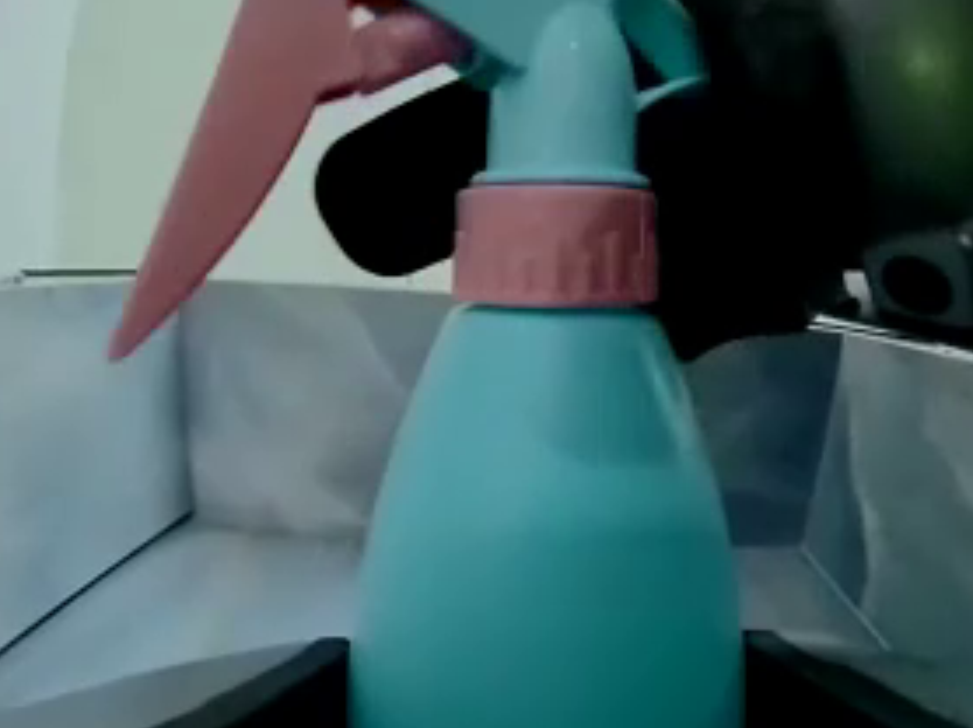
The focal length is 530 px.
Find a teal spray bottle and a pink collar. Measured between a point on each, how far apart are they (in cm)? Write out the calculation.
Teal spray bottle: at (547, 642), depth ≈ 6.0 cm
Pink collar: at (554, 246), depth ≈ 6.6 cm
Gap in the image plane ≈ 4.9 cm
Depth gap = 6.6 - 6.0 = 0.6 cm
Straight-line distance = √(gap in the image plane² + depth gap²) = √(4.9² + 0.6²) = 4.9 cm
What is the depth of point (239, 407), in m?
0.27
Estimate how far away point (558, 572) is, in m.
0.06
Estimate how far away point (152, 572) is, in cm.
22.7
